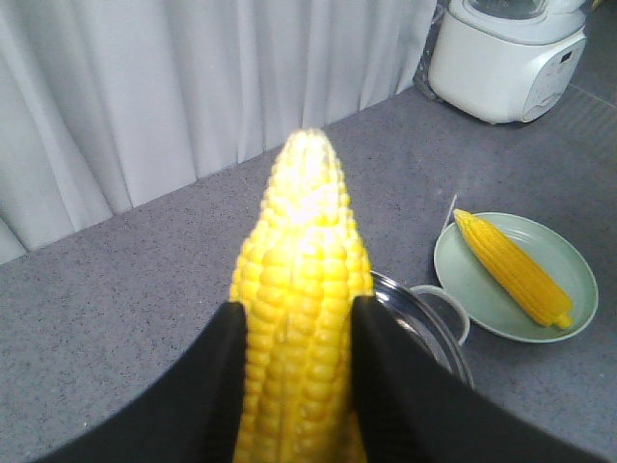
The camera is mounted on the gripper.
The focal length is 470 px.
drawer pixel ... not in this picture
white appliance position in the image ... (506, 53)
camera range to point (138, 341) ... 0.554 metres
